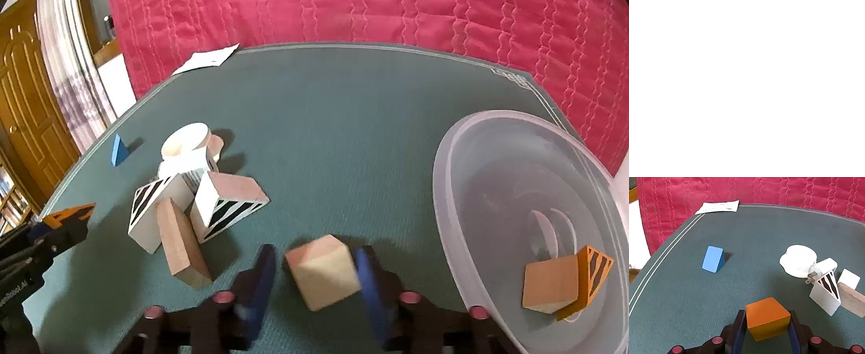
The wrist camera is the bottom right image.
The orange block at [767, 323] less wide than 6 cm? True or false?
true
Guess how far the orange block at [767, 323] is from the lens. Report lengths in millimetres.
96 mm
